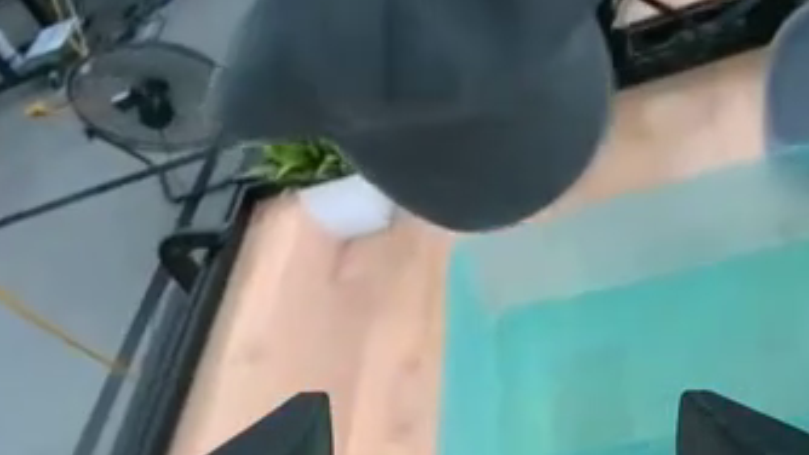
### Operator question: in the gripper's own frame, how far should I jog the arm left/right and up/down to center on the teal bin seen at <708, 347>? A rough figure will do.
Go 16 centimeters right and 14 centimeters down.

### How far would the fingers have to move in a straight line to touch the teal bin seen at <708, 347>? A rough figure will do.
Distance is 39 centimeters.

